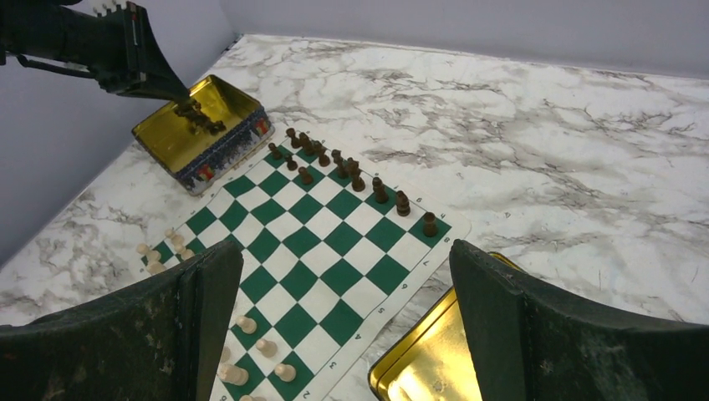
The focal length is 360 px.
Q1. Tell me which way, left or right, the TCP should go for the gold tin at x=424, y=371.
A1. right

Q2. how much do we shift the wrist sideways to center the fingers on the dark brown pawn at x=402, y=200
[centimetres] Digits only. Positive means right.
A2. 5.9

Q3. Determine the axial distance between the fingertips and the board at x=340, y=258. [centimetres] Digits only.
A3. 14.6

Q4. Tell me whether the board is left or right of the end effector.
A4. left

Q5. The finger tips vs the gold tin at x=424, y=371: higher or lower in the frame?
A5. higher

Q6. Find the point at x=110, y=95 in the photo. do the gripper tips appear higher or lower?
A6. lower

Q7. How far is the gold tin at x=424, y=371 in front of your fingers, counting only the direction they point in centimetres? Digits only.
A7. 1.5

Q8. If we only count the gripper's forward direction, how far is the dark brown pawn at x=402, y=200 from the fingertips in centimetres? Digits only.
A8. 19.4

